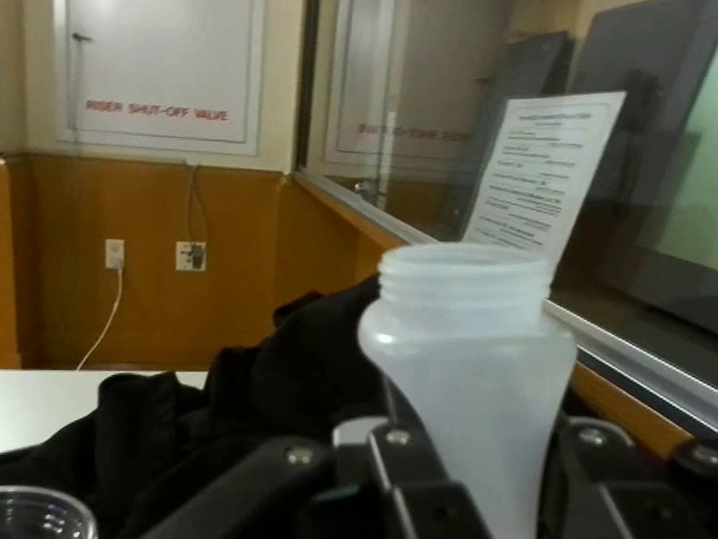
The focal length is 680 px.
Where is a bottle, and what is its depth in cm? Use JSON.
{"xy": [483, 395], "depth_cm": 15.1}
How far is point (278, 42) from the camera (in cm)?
286.0
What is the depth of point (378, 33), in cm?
279.4
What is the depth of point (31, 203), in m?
2.79
